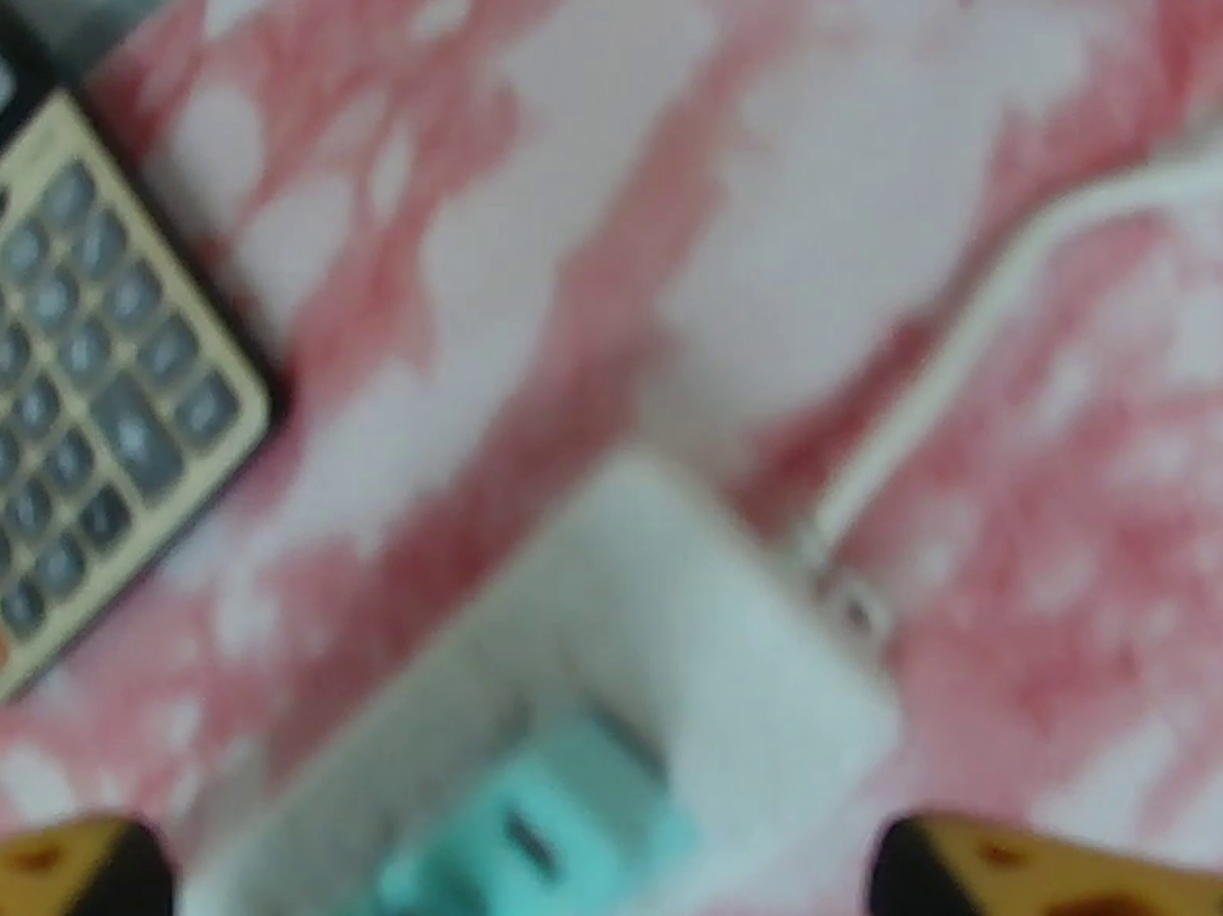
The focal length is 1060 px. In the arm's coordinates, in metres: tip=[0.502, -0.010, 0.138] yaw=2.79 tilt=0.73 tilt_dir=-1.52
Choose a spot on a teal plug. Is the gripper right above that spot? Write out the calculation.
Teal plug: at (568, 810)
Spot straight below the gripper: (716, 737)
Error right in the image ≈ -0.015 m
Error up in the image ≈ -0.005 m
Image right, in the arm's axes = (cos(yaw), sin(yaw)) = (cos(2.79), sin(2.79)) = (-0.939, 0.344)
Image up, in the arm's axes = (-sin(yaw), cos(yaw)) = (-0.344, -0.939)
Move = error right × image right + error up × image up = -0.015 × (-0.939, 0.344) + (-0.005) × (-0.344, -0.939) = (0.016, 0.000) m
Target = tip + move = (0.502, -0.010) + (0.016, 0.000) = (0.518, -0.010) m
Distance to move = √(0.016² + 0.000²) = 0.016 m
Lined up (within 0.02 m)? 0.016 < 0.02, so yes
